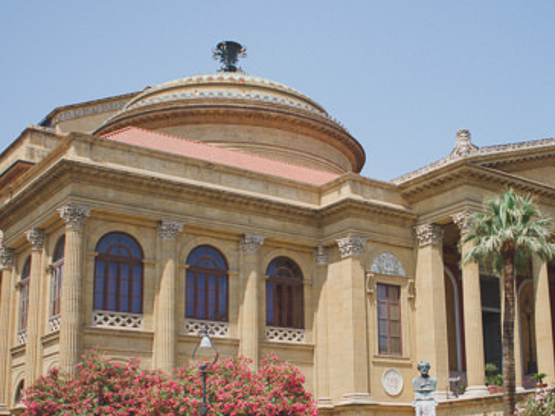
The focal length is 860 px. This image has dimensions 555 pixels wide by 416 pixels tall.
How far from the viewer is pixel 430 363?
36.6 metres

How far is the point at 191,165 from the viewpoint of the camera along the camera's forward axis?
36665mm

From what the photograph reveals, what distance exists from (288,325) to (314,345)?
1.49 m

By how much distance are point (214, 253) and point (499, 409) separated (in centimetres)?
1372

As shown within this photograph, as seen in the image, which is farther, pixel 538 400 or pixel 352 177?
pixel 352 177

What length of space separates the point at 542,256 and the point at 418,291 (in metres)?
8.66

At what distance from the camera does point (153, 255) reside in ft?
116

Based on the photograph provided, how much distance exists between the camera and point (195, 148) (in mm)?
42971

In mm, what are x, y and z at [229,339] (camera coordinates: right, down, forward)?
(-2007, 5532, 36239)

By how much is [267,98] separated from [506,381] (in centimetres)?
2548

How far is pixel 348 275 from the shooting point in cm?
3717

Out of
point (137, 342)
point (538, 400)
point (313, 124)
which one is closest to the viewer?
point (538, 400)

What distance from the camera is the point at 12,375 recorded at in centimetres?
3761

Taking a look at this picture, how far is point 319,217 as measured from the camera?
129ft

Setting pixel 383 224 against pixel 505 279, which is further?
pixel 383 224

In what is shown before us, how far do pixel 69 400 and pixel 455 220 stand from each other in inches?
697

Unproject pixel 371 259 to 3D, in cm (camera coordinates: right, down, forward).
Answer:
(419, 231, 3809)

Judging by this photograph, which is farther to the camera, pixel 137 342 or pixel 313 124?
pixel 313 124

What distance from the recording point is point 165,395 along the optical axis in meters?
28.3

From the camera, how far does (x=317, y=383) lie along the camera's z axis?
37.9 meters

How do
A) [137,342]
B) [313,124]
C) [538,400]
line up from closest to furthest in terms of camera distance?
[538,400] < [137,342] < [313,124]

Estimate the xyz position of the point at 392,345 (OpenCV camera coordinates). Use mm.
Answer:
(5135, 6141, 37743)

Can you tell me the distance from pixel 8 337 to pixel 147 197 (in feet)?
30.6
